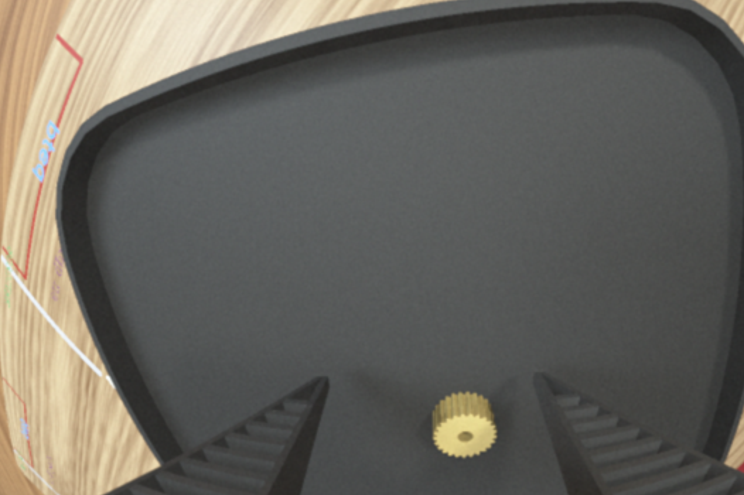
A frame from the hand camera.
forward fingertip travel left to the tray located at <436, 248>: 0.011 meters
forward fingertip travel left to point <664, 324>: 0.010 meters
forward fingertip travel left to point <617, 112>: 0.010 meters
